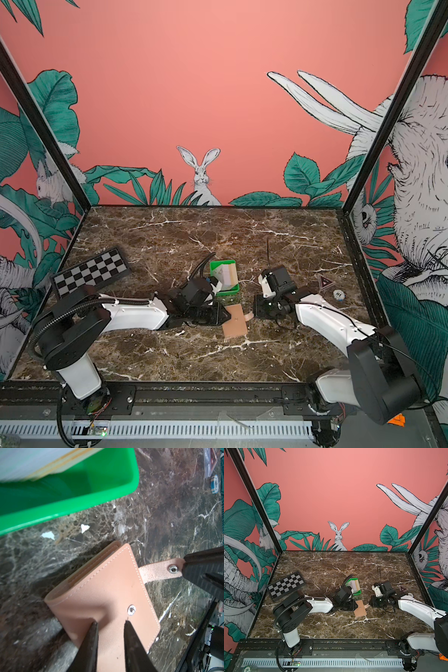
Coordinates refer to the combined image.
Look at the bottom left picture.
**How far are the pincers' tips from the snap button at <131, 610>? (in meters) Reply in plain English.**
The distance from the fingertips to the snap button at <131, 610> is 0.030 metres.

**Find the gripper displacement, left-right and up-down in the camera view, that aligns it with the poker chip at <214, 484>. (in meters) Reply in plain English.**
To face the poker chip at <214, 484> head-on, the hand should translate 0.254 metres right and 0.097 metres up.

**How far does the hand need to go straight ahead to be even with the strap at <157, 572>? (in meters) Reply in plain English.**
The remaining forward travel before the fingers are even with the strap at <157, 572> is 0.049 metres.

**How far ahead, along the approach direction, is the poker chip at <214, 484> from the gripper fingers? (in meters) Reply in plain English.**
Counting only the direction the gripper points, the poker chip at <214, 484> is ahead of the jaw tips by 0.273 metres.

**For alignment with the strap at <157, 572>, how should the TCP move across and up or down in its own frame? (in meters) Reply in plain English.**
For a straight-on approach to the strap at <157, 572>, shift the end effector 0.052 metres right and 0.014 metres up.

